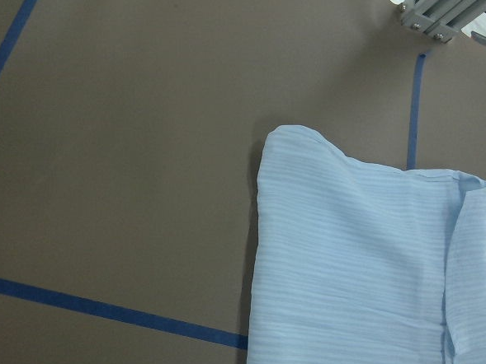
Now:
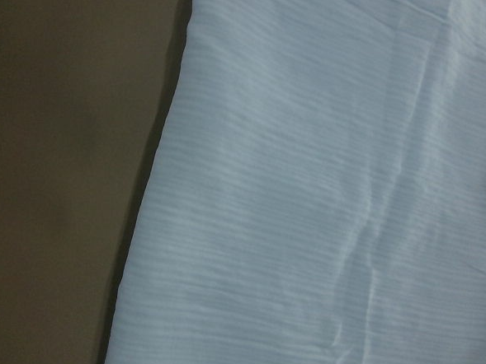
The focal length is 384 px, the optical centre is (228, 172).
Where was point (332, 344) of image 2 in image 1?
out of view
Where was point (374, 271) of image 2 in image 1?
out of view
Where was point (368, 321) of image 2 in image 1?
out of view
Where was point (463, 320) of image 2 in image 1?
out of view
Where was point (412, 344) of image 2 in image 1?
out of view
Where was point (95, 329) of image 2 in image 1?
out of view
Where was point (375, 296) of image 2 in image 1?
out of view
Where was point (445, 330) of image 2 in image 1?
out of view
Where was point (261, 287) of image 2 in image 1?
out of view
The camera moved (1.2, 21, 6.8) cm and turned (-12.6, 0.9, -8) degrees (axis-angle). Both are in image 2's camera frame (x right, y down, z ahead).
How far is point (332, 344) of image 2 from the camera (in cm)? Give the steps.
Same point in image 1: out of view, so can't triangulate
Estimated depth ≈ 27.6 cm
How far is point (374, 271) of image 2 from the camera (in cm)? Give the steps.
Same point in image 1: out of view, so can't triangulate
Estimated depth ≈ 28.9 cm
